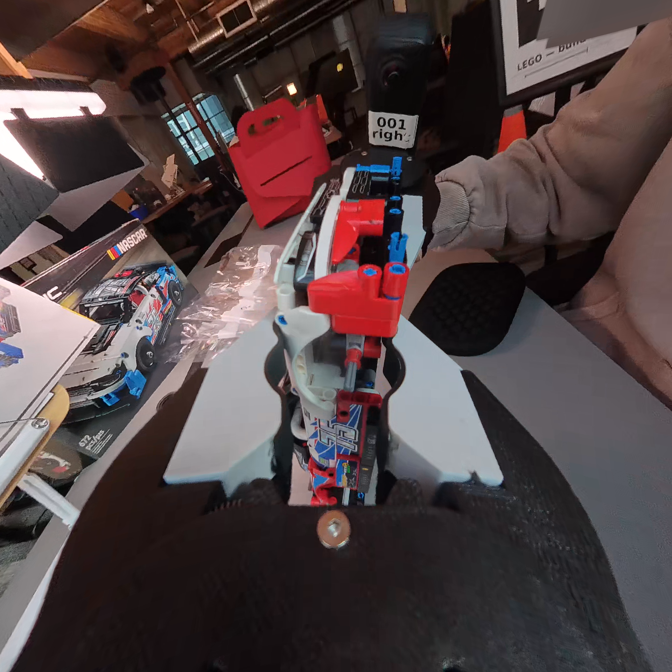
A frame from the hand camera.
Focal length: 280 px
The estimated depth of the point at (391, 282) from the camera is 9.4 centimeters.
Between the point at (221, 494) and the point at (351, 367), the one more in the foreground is the point at (221, 494).
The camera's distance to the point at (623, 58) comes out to 27.7 centimeters.
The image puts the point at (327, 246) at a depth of 10.3 centimeters.
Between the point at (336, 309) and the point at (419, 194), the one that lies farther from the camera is the point at (419, 194).
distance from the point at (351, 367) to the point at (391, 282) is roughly 4.1 centimeters
